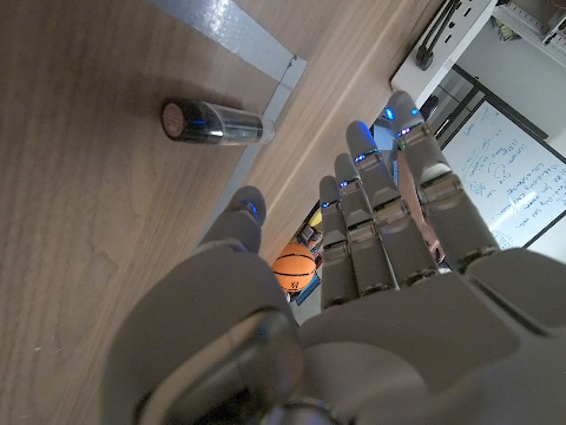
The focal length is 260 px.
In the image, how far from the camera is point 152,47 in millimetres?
121

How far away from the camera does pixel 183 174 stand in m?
0.184

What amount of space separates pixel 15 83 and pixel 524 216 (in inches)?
82.84

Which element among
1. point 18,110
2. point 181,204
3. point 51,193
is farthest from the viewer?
point 181,204

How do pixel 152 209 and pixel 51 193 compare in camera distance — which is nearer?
pixel 51 193

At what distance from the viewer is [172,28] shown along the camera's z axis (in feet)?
0.398

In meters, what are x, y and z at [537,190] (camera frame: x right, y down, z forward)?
(1.562, -0.126, 1.403)

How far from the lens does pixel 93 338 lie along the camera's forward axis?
9.38 inches

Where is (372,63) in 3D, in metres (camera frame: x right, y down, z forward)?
(0.097, -0.147, 0.276)

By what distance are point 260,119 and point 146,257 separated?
130 mm

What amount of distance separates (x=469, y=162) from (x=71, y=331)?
6.459 ft

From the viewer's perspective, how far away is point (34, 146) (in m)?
0.117

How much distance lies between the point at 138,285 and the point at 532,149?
2.037 meters

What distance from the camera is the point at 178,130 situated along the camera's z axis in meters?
0.137

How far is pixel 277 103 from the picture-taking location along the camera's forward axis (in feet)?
0.673

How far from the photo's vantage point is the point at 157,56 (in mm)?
125

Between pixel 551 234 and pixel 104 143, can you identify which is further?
pixel 551 234

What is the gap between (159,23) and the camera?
11.7 cm

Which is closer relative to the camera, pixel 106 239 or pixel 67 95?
pixel 67 95

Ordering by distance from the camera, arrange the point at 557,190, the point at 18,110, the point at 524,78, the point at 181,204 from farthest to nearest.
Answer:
the point at 524,78 → the point at 557,190 → the point at 181,204 → the point at 18,110

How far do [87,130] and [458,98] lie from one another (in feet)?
6.865

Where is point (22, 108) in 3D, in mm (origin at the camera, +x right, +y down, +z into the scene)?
(-88, -33, 107)

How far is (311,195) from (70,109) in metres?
0.339
